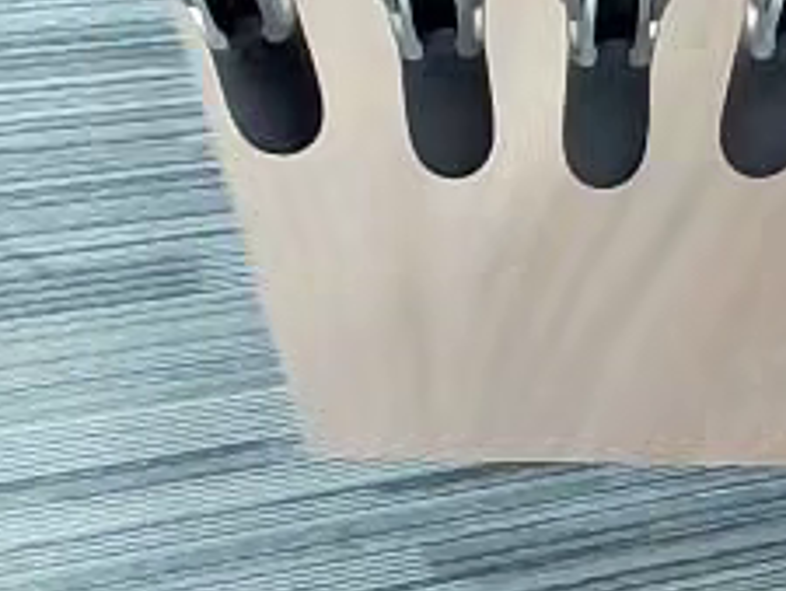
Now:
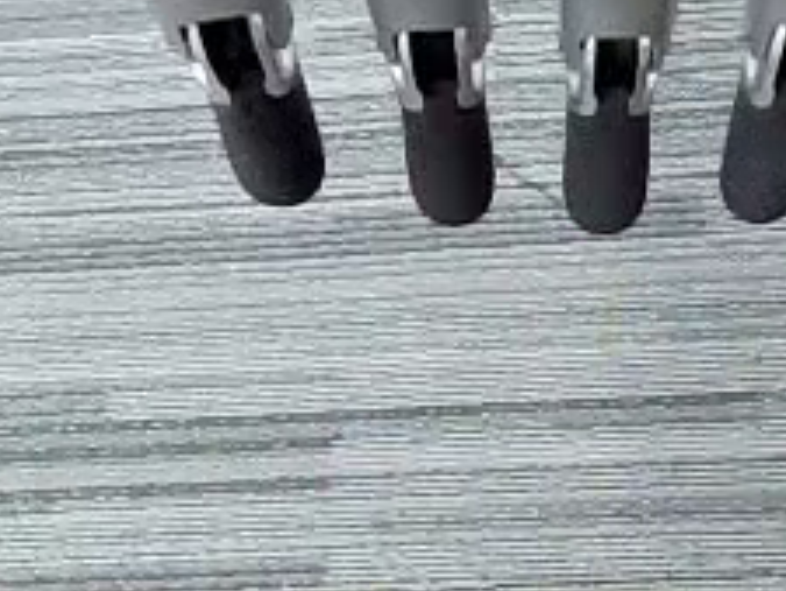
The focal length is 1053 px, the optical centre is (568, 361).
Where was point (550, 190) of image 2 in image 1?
[41, 262]
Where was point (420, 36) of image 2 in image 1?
on the gripper
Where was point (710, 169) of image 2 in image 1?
[208, 228]
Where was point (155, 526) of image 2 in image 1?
out of view
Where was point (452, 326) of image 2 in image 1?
out of view
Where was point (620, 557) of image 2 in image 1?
out of view
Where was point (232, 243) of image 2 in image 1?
out of view
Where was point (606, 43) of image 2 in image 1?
on the gripper
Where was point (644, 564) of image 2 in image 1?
out of view
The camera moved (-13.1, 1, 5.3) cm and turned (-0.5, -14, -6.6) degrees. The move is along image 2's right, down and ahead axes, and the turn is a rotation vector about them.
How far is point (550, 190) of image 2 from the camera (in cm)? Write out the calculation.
Same point in image 1: (41, 262)
Lens distortion: small
With the camera's turn undone = (41, 262) rotated by (0.5, 14, 6.6) degrees = (346, 220)
Shift in x = 346 − 550 = -204 px
Pixels from centre = 346 − 568 = -222 px
Depth = (focal length × move right − pixels from centre × move ahead) / shift = (1053 × (-13.1) − (-222) × 5.3) / (-204) = (-13794.3 − (-1176.6)) / (-204) = -12617.7 / (-204) = 61.9 cm
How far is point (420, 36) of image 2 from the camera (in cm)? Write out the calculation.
Same point in image 1: it moves with the camera, so can't triangulate
Depth by eye ≈ 13.9 cm
